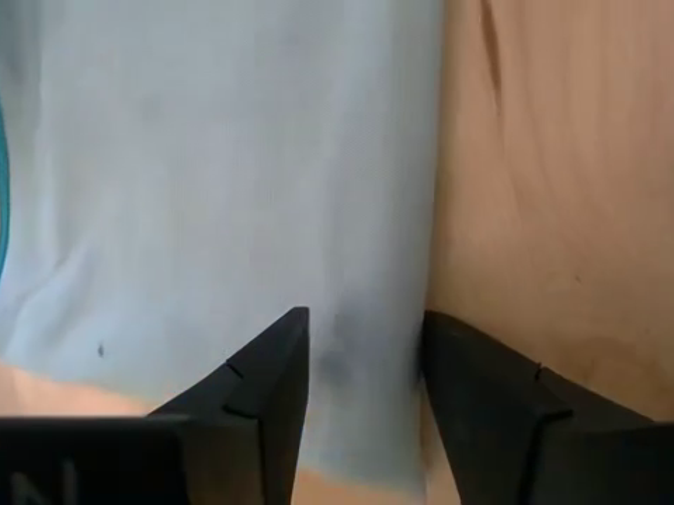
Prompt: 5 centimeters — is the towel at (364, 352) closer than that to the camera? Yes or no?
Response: No

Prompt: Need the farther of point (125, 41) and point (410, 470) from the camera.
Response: Point (125, 41)

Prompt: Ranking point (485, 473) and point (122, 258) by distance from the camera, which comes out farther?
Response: Point (122, 258)

